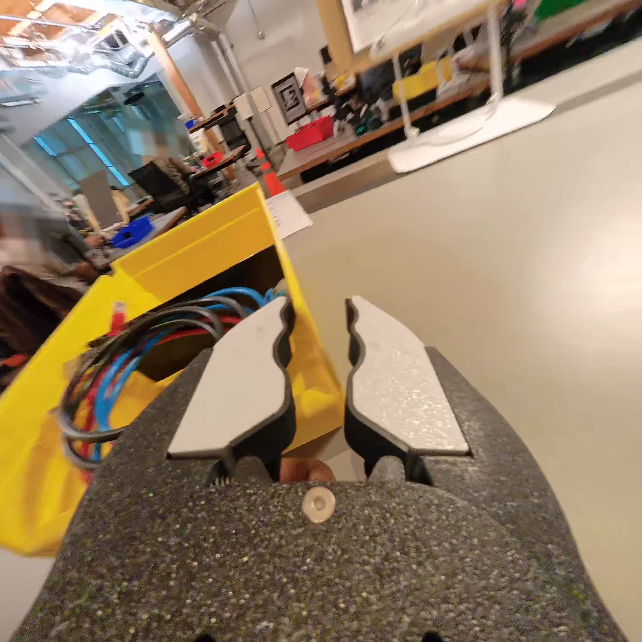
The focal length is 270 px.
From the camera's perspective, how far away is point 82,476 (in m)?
0.181

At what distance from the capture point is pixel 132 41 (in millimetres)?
4699

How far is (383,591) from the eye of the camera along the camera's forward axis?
4.0 cm

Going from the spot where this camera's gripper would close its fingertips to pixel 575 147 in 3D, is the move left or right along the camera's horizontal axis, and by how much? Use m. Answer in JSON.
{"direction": "right", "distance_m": 0.291}

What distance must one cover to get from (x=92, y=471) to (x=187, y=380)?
12.4 cm

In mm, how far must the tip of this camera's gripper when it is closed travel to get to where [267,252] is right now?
136

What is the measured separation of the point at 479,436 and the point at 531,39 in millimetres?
2081

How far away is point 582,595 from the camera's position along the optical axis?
42 millimetres

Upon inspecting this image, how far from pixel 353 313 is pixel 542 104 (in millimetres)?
572

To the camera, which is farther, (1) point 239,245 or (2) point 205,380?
(1) point 239,245

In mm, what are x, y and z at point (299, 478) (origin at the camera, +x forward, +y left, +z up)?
(159, 13, -93)

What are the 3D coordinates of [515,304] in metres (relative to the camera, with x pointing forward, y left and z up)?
(0.197, -0.142, 0.012)

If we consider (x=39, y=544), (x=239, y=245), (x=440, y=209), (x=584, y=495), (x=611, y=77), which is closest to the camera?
(x=584, y=495)

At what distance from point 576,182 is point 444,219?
12.0cm

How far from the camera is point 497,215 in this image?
27.5 centimetres

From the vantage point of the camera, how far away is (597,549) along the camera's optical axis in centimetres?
10.6

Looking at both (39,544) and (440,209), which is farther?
(440,209)

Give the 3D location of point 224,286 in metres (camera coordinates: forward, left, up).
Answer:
(0.263, 0.094, 0.033)

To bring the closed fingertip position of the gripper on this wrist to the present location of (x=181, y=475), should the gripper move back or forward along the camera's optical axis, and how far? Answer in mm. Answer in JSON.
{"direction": "back", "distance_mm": 86}

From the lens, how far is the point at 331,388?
0.470ft

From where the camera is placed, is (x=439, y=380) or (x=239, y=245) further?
(x=239, y=245)

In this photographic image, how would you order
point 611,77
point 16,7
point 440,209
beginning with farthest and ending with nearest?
point 16,7 → point 611,77 → point 440,209

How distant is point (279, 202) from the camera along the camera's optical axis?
1.996ft

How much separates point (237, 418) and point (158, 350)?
218 millimetres

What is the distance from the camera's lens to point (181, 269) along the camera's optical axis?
0.362 m

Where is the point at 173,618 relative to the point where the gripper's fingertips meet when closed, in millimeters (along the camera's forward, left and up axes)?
(-106, 20, -52)

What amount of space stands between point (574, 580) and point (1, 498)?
0.256 meters
